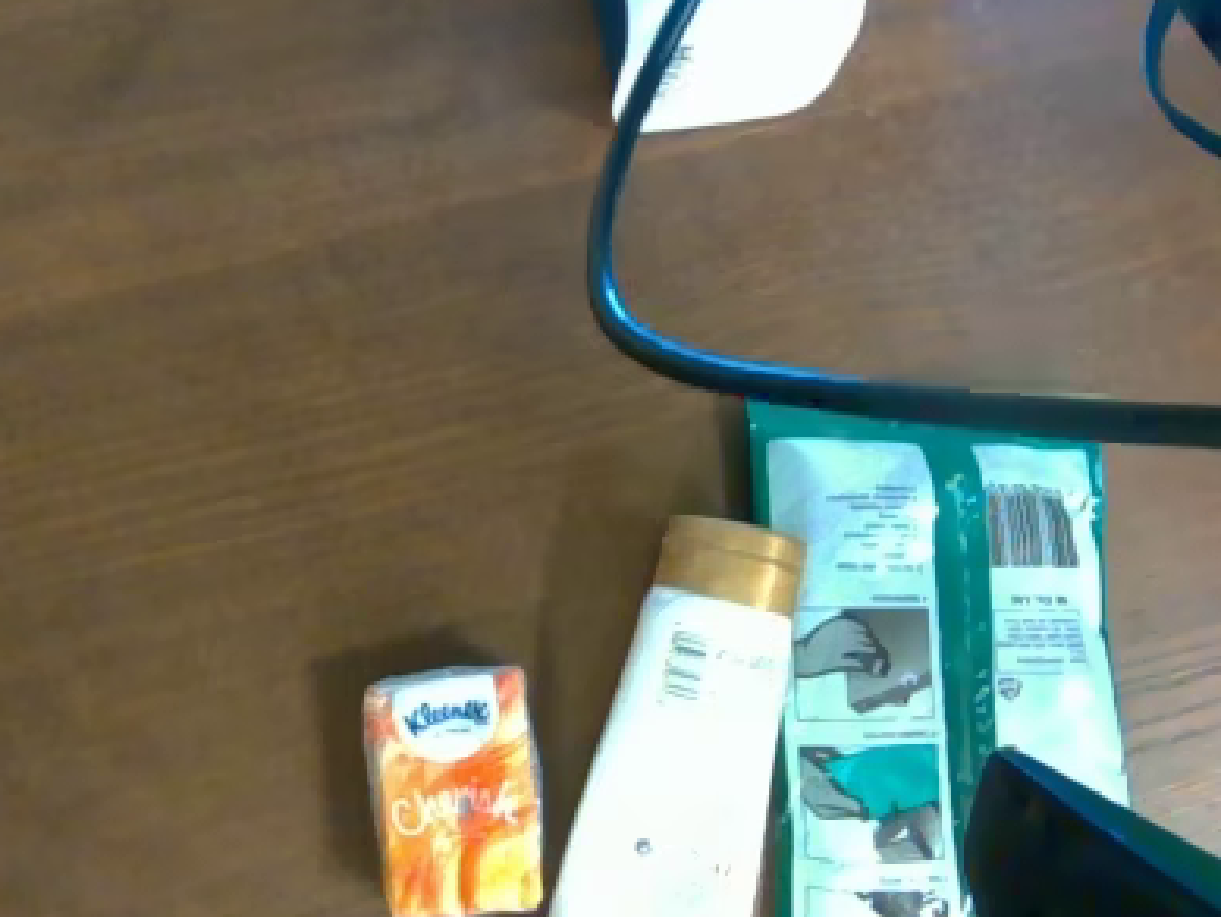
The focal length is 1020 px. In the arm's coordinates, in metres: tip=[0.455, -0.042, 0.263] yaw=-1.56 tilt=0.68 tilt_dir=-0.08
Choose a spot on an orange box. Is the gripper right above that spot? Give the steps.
Orange box: pixel (450, 748)
Spot straight below the gripper: (409, 721)
Gap right in the picture ≈ 0.013 m
Gap up in the picture ≈ -0.009 m
Picture right, in the arm's axes = (cos(yaw), sin(yaw)) = (cos(-1.56), sin(-1.56)) = (0.011, -1.000)
Picture up, in the arm's axes = (-sin(yaw), cos(yaw)) = (1.000, 0.011)
Move = gap right × picture right + gap up × picture up = 0.013 × (0.011, -1.000) + (-0.009) × (1.000, 0.011) = (-0.009, -0.013) m
Target = tip + move = (0.455, -0.042) + (-0.009, -0.013) = (0.446, -0.055) m
Length of the move = √((-0.009)² + (-0.013)²) = 0.016 m
Lined up (within 0.02 m)? 0.016 < 0.02, so yes
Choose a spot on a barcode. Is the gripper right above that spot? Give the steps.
Barcode: pixel (1027, 516)
Spot straight below the gripper: (409, 721)
Gap right in the picture ≈ 0.228 m
Gap up in the picture ≈ 0.075 m
Picture right, in the arm's axes = (cos(yaw), sin(yaw)) = (cos(-1.56), sin(-1.56)) = (0.011, -1.000)
Picture up, in the arm's axes = (-sin(yaw), cos(yaw)) = (1.000, 0.011)
Move = gap right × picture right + gap up × picture up = 0.228 × (0.011, -1.000) + 0.075 × (1.000, 0.011) = (0.078, -0.227) m
Target = tip + move = (0.455, -0.042) + (0.078, -0.227) = (0.533, -0.269) m
Length of the move = √(0.078² + (-0.227)²) = 0.240 m
Lined up (within 0.02 m)? 0.240 ≥ 0.02, so no
